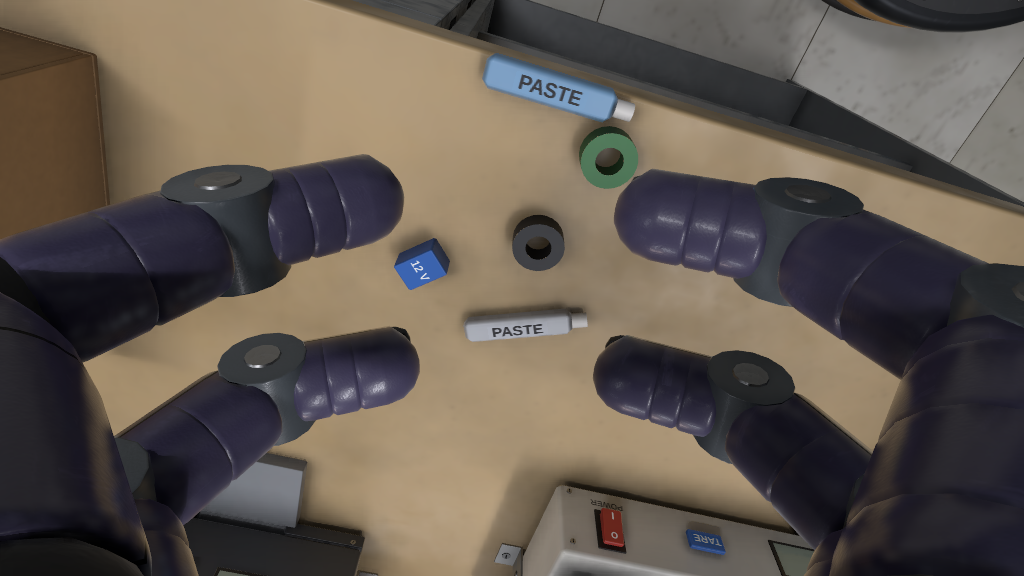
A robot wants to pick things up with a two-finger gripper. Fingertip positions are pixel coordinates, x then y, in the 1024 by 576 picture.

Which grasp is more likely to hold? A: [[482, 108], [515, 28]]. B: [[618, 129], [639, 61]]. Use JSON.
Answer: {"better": "A", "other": "slips"}

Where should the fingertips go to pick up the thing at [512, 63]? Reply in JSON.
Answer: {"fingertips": [[547, 125], [571, 50]]}

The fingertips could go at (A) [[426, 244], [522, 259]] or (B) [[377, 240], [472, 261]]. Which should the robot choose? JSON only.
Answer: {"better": "B", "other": "finger_hits_object"}

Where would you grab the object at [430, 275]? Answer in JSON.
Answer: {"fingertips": [[406, 231], [441, 285]]}

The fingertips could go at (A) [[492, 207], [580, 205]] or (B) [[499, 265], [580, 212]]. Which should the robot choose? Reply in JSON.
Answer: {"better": "B", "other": "slips"}

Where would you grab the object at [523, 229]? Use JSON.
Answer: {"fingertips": [[495, 241], [580, 238]]}

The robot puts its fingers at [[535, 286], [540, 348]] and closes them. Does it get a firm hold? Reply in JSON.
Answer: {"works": true}

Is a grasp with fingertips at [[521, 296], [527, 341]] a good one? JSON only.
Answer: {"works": true}

